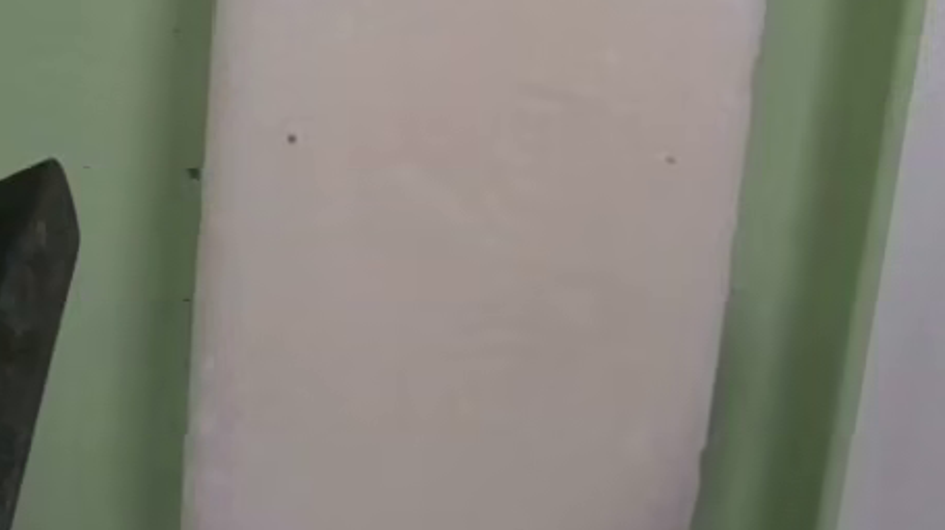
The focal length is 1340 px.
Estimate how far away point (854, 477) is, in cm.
18.9
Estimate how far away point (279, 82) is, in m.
0.142
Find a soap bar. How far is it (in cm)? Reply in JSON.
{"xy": [470, 223], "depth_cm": 14.7}
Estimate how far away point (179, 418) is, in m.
0.175
